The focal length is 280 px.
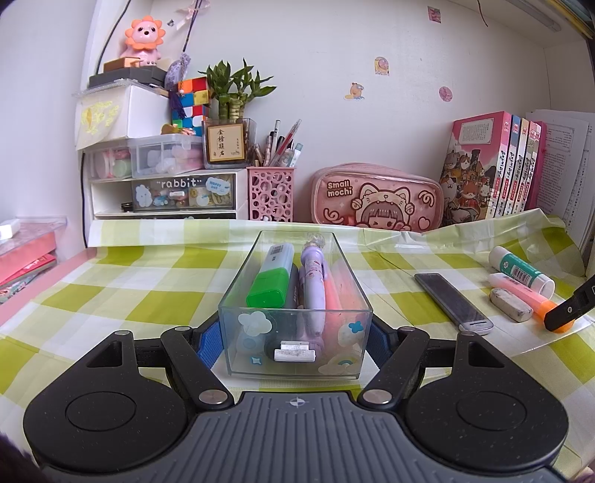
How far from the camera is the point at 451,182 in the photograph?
1.427 ft

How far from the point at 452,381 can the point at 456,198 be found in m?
0.442

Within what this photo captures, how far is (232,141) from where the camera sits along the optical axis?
0.383 m

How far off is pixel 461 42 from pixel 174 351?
674mm

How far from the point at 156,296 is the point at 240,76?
14.02 inches

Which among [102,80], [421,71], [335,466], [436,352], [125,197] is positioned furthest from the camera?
[421,71]

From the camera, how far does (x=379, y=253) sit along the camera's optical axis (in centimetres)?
34.2

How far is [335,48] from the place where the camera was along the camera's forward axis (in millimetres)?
397

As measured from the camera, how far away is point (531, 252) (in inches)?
12.60

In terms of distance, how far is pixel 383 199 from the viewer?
399 millimetres

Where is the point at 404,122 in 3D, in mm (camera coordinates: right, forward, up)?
(198, 444, 236)

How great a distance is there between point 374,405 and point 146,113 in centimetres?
38.7

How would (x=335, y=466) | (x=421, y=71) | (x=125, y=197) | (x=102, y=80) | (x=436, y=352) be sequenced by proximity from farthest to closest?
(x=421, y=71)
(x=125, y=197)
(x=102, y=80)
(x=436, y=352)
(x=335, y=466)

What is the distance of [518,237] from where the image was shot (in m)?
0.335

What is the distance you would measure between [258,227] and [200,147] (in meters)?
0.177

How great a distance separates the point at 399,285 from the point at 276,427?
0.234m

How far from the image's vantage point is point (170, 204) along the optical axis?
1.067ft

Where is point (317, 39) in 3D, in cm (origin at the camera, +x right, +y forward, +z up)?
(3.8, 39.0, 37.5)

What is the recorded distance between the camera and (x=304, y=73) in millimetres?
412

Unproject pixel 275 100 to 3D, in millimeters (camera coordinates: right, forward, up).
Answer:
(-36, 426, 257)

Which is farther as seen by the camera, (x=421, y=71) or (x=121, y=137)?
(x=421, y=71)

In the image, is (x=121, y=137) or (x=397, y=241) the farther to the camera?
(x=397, y=241)

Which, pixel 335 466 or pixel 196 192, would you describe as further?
pixel 196 192
